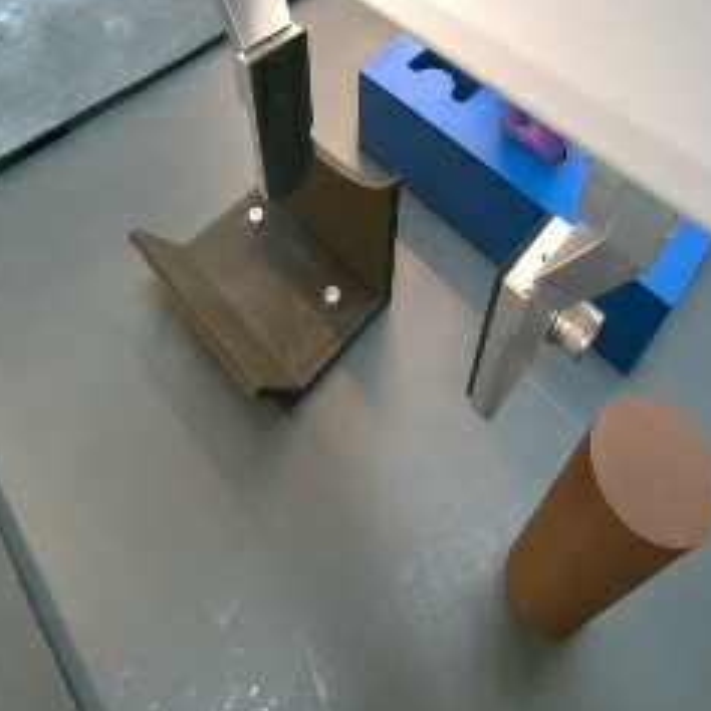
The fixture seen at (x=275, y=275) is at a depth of 30.6 centimeters.
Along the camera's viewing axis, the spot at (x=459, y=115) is 30.8 centimeters out.
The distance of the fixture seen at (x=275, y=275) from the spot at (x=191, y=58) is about 22.6 centimeters.
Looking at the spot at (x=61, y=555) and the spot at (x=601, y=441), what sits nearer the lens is the spot at (x=601, y=441).
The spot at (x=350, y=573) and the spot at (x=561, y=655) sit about 10.2 centimeters from each other.
